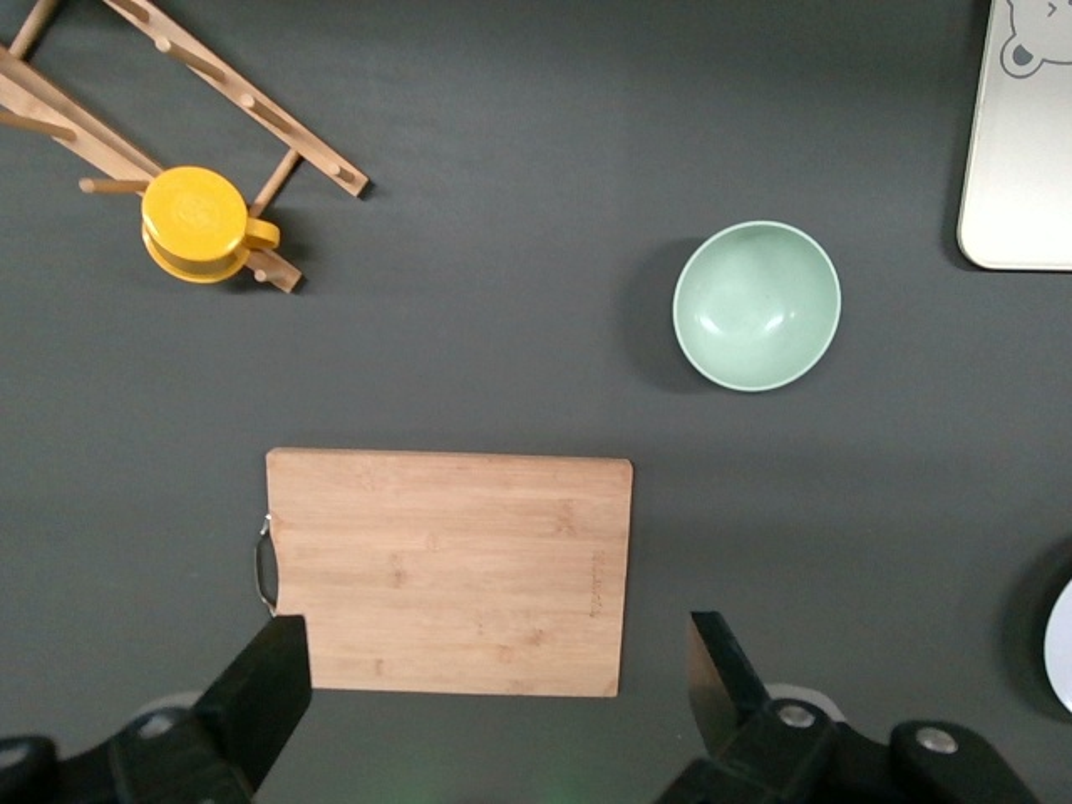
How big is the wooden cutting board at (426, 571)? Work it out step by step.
Real size: about 32.5 cm
Endpoints: (278, 567), (625, 578)
Apparent size = sqrt((625 - 278)^2 + (578 - 567)^2) = 347 px
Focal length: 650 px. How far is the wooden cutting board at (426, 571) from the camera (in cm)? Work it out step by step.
Distance = focal length * real size / apparent size = 650 * 32.5 / 347 = 60.9 cm
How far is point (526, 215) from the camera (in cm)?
55.5
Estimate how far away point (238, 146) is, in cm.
54.1
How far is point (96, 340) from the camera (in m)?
0.574
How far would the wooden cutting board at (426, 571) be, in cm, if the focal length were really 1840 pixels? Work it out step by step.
Distance = focal length * real size / apparent size = 1840 * 32.5 / 347 = 172.3 cm
